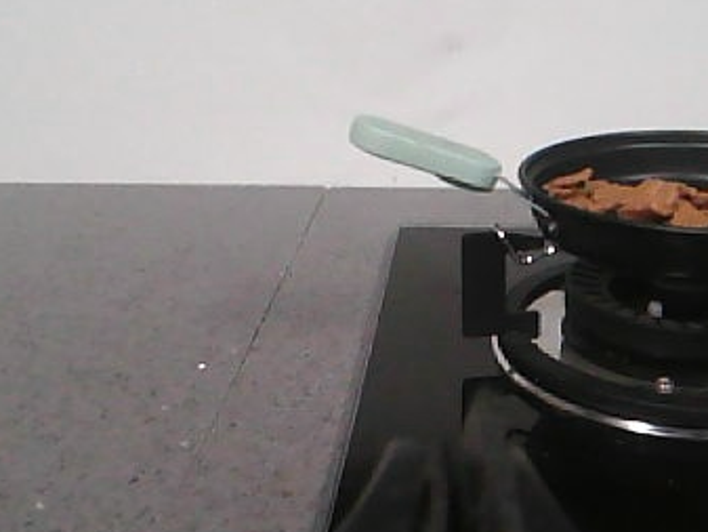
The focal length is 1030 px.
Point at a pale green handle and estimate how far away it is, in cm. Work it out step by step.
Position in the image: (461, 165)
Opposite edges: (352, 129), (496, 177)
Size in the image = sqrt((496 - 352)^2 + (177 - 129)^2) = 152 px
Real size: about 6.2 cm
Depth = focal length * real size / size in the image = 1030 * 6.2 / 152 = 42.0 cm
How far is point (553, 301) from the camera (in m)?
0.51
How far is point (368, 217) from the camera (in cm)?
69.0
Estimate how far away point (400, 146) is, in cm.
41.4
